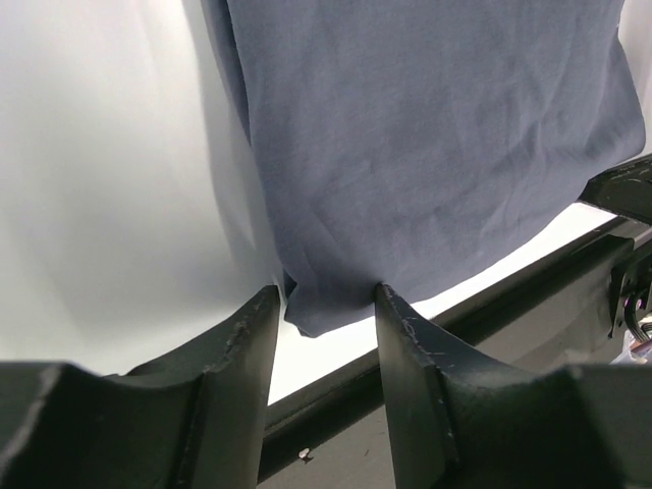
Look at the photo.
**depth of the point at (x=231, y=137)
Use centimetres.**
13.1 centimetres

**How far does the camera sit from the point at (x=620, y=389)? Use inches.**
1.3 inches

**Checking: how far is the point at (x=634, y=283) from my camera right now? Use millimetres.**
323 millimetres

